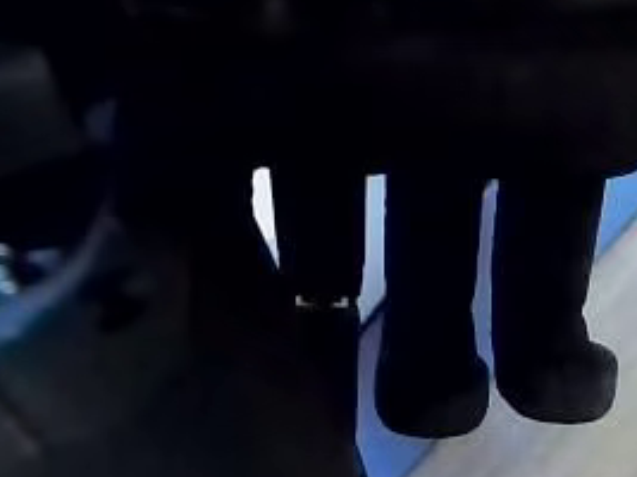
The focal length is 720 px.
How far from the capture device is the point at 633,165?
7.2cm

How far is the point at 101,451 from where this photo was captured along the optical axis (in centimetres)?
4.9

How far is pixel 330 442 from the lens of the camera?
65 millimetres

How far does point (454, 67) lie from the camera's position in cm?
5.3

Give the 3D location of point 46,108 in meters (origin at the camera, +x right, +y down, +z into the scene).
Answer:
(-0.016, -0.007, 0.046)

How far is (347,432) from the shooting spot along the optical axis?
0.239 feet

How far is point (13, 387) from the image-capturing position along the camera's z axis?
45 millimetres

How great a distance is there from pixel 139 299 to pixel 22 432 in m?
0.01

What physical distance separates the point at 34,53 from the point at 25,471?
0.03 m

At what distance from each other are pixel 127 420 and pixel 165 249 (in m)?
0.01

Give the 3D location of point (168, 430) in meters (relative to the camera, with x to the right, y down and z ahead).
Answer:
(-0.011, 0.013, 0.050)

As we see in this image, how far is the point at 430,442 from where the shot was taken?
0.537 feet

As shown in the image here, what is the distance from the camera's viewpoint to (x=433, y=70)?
0.173 feet

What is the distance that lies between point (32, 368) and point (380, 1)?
0.03 m

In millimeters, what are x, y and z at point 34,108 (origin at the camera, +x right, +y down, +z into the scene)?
(-16, -7, 46)

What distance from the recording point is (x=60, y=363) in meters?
0.05
